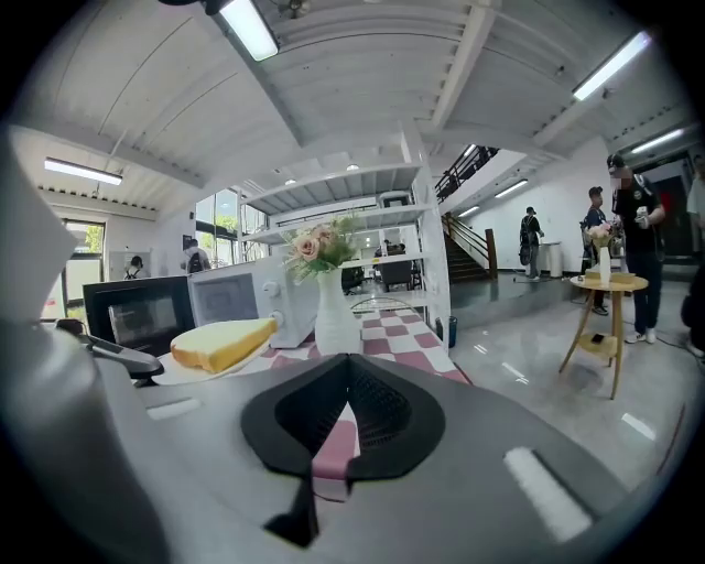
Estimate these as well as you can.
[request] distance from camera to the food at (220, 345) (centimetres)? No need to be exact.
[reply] 14 cm
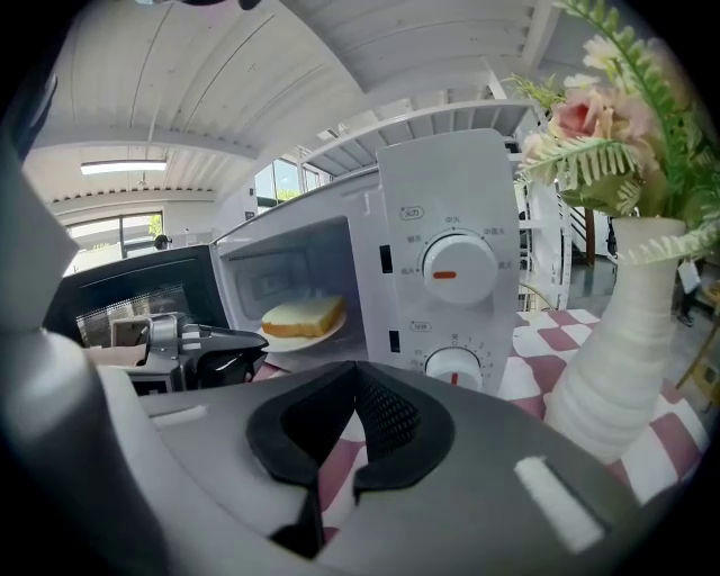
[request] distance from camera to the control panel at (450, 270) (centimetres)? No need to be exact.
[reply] 8 cm
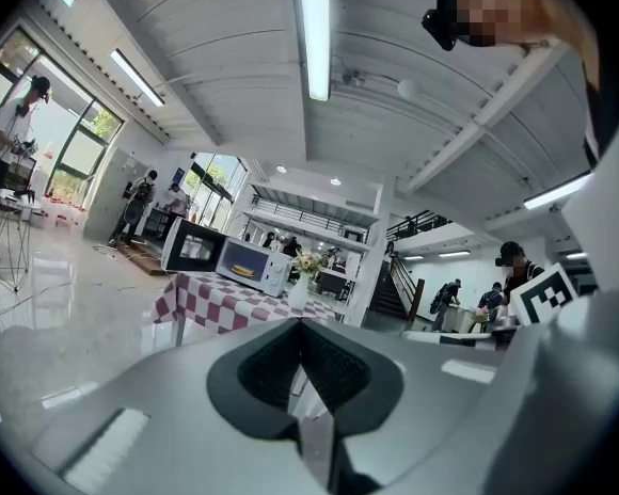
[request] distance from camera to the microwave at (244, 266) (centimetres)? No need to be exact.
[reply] 93 cm
